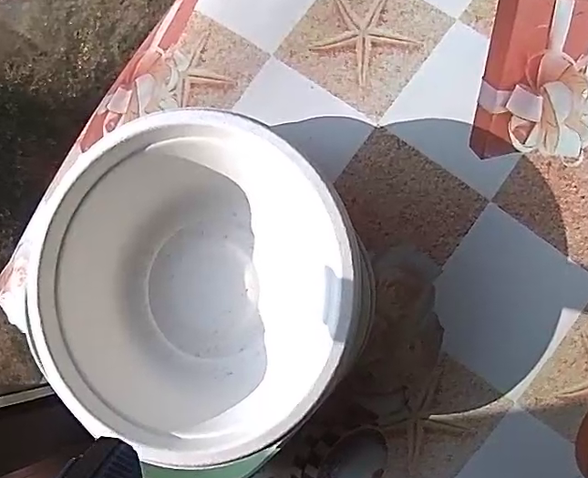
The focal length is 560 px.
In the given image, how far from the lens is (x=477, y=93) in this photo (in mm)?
253

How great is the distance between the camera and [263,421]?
20.4 cm

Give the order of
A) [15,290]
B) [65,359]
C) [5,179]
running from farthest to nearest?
[5,179] > [15,290] > [65,359]

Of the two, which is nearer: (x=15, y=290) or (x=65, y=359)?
(x=65, y=359)

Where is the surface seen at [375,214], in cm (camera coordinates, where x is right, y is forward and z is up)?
(3.7, 25.9, 1.1)

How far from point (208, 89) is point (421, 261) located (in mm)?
139

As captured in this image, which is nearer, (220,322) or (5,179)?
(220,322)

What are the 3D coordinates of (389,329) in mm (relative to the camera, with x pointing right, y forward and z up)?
(43, 252, -41)

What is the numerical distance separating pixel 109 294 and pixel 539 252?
196 mm

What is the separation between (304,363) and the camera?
209 mm

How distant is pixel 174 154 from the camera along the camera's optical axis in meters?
0.227

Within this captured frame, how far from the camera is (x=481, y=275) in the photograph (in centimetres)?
24.4

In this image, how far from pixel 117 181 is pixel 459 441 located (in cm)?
19.0

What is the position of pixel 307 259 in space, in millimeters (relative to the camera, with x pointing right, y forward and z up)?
(5, 219, -8)

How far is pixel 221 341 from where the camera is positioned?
0.248m

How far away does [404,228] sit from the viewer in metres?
0.255

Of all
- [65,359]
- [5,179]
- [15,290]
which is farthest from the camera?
[5,179]

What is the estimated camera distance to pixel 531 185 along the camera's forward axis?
0.243 m

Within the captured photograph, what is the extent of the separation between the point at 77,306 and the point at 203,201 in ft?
0.237

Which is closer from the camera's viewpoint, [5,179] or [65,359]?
[65,359]

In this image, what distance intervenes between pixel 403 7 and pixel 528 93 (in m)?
0.077

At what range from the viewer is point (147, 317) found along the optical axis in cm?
25.4

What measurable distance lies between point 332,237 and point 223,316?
7.5cm
